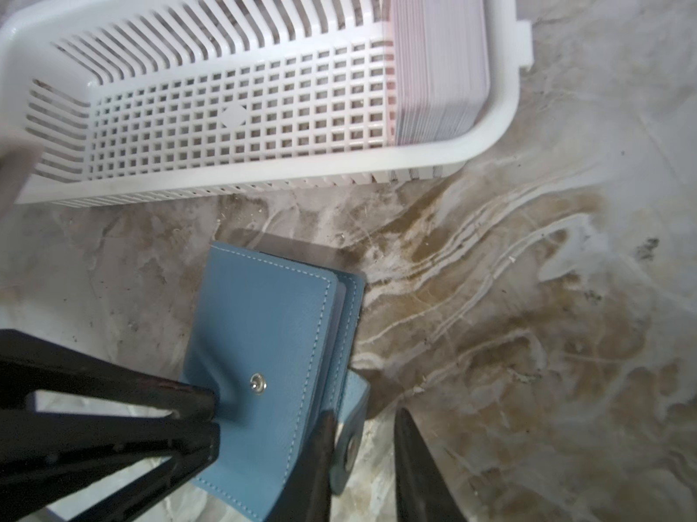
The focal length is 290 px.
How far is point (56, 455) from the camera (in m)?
0.081
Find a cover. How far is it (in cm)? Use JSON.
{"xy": [264, 325], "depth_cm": 13.0}
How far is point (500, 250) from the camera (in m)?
0.124
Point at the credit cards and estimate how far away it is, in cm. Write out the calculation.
Position in the image: (441, 72)
Edges: (396, 72), (489, 69)
Apparent size = √((489 - 396)² + (72 - 69)²) = 93 px
True size ≈ 2.5 cm
Depth = focal length · true size / apparent size = 290 · 2.5 / 93 = 7.8 cm
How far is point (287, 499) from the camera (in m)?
0.061
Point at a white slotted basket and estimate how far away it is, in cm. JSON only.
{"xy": [242, 176], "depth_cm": 11.2}
